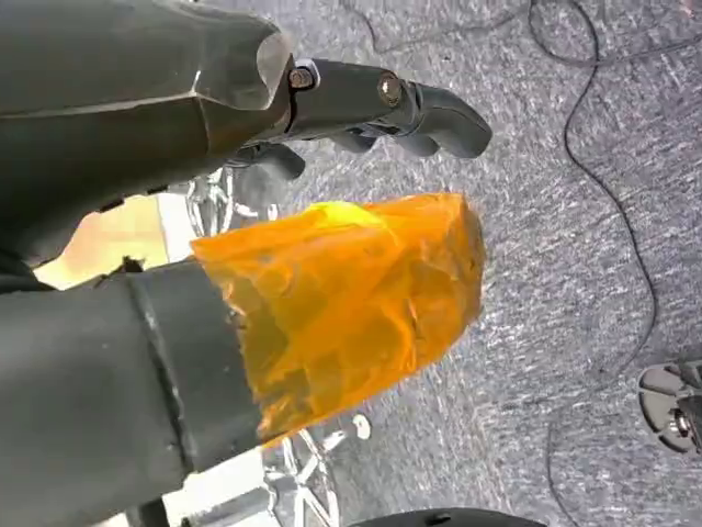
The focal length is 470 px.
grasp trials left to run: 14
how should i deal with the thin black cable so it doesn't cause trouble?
coil it up loosely and move it out of the way so nobody trips on it or snags it.

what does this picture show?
it shows a close-up of a black robotic hand, partly wrapped in orange film, above a grey speckled floor with a dark cable on it.

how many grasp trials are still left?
there are 14 grasp trials left to run.

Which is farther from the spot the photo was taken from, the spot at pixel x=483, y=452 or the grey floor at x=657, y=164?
the spot at pixel x=483, y=452

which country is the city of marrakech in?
morocco

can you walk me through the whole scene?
a dark robotic hand reaches in from the left, with a thumb-like part covered in shiny orange film or tape. below it is a speckled grey floor with a thin black cable looping across the right side. some clear or shiny pieces and a pale patch show behind the hand on the left.

